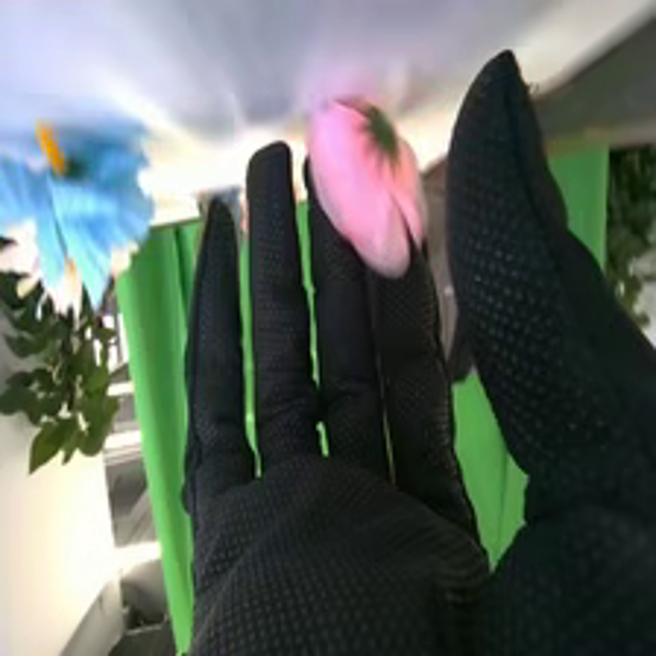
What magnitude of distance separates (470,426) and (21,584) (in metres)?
2.933

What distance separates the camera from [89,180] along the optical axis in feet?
0.354

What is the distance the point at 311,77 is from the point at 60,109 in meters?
0.071

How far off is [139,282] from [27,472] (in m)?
1.866

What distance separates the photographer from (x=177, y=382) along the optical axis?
4.417ft

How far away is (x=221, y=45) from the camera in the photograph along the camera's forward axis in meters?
0.079

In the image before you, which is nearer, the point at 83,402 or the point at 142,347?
the point at 142,347

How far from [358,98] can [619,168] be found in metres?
3.162

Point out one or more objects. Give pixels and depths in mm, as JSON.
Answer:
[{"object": "blue flower", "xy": [92, 197], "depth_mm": 106}]

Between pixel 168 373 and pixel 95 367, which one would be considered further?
pixel 95 367

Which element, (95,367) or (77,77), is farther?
(95,367)

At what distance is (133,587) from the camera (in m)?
3.635

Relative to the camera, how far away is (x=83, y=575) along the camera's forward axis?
9.597ft

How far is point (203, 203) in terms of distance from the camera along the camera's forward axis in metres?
0.242

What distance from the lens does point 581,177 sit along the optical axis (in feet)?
4.145

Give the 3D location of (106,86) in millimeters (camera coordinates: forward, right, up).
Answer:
(86, -59, 35)

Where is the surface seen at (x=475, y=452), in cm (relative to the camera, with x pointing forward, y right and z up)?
(131.9, 57.9, -28.5)

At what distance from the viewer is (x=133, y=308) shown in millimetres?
1281
